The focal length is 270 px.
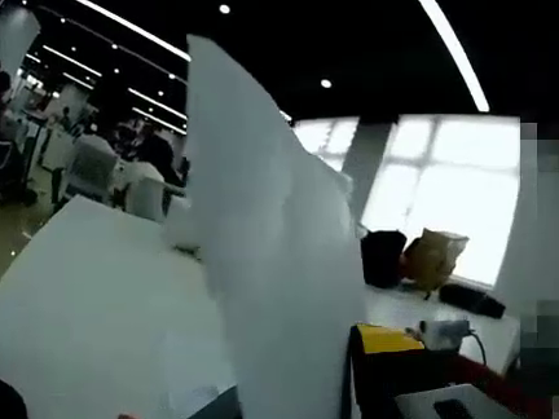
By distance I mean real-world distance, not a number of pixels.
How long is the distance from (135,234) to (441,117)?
3436 millimetres

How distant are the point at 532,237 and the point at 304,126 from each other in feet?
13.725

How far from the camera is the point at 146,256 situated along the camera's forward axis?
66.7 cm

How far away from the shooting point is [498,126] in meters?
2.192

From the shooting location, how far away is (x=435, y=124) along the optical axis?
9.479ft

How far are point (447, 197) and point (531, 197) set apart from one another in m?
0.949

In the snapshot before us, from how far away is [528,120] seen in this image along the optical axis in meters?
1.895

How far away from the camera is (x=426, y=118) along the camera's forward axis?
301.9cm

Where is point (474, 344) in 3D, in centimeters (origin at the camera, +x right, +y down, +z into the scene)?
(63.2, 48.6, 67.6)

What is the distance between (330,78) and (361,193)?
5.356 ft

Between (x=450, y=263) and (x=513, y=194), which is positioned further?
(x=513, y=194)

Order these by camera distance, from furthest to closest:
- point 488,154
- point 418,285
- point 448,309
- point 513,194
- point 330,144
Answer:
1. point 330,144
2. point 488,154
3. point 513,194
4. point 418,285
5. point 448,309

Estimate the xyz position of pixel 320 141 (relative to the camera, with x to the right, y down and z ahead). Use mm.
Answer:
(664, -1138, 4451)

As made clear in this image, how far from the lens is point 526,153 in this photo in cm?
186.6

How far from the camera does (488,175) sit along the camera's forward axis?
2187 millimetres

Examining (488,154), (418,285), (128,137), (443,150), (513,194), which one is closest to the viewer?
(418,285)

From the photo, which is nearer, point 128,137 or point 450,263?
point 450,263

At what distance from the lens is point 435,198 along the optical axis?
8.629ft

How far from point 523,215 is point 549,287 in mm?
760

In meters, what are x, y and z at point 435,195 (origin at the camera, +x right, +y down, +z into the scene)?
(1.694, -0.142, 2.641)

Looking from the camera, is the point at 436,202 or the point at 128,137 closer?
the point at 436,202

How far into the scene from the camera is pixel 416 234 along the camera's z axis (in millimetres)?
2694

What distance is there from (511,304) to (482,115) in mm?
2167
